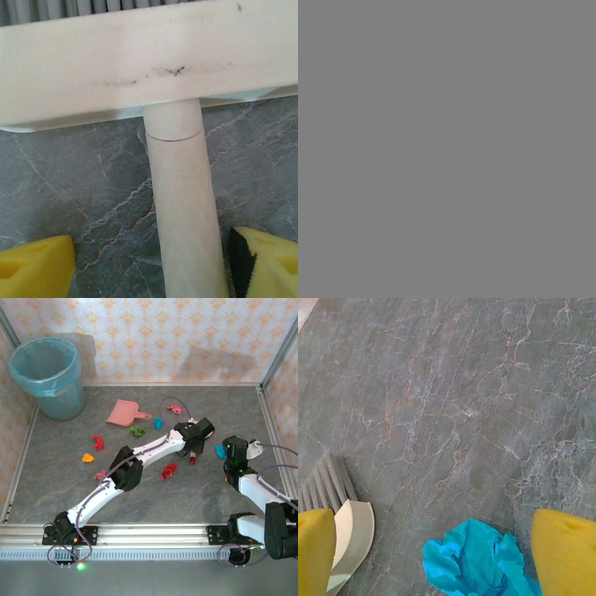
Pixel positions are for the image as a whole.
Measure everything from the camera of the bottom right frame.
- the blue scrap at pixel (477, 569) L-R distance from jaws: right 2.3 cm
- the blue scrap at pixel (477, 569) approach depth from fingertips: 4.0 cm
